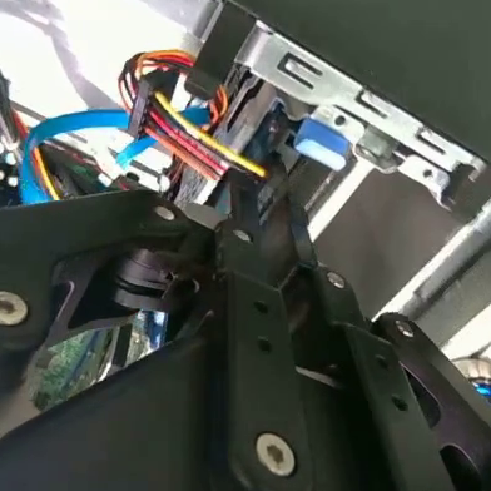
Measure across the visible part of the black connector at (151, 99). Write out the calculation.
Real span ≈ 2.2 cm
Edge pixels: (140, 135), (161, 71)
Span in the image = √((161 - 140)² + (135 - 71)²) = 67 px
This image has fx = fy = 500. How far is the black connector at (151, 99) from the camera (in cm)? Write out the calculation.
Distance from the camera = focal length × real span / span in the image = 500 × 2.2 / 67 = 16.4 cm
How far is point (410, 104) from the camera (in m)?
0.133
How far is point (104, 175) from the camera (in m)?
0.272
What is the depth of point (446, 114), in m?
0.135
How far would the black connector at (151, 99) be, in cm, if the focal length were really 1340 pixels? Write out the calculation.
Distance from the camera = focal length × real span / span in the image = 1340 × 2.2 / 67 = 44.0 cm
